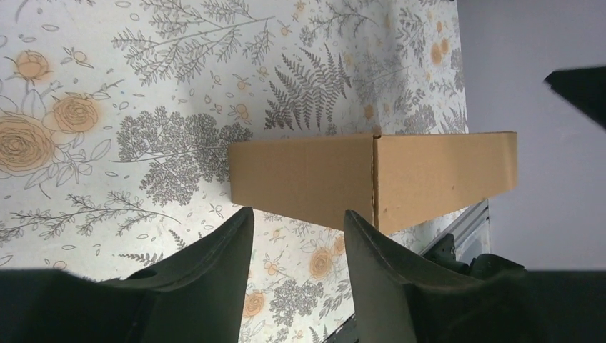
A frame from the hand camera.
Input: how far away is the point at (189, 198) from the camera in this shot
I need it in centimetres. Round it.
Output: 29 cm.
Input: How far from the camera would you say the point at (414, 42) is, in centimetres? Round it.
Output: Looks like 53 cm.
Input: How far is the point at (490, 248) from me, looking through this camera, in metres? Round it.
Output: 0.81 m from the camera.
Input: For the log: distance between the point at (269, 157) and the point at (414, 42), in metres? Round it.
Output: I'd say 0.41 m.
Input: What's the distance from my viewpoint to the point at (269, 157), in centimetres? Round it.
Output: That's 25 cm.
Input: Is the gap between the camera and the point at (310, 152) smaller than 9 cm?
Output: no
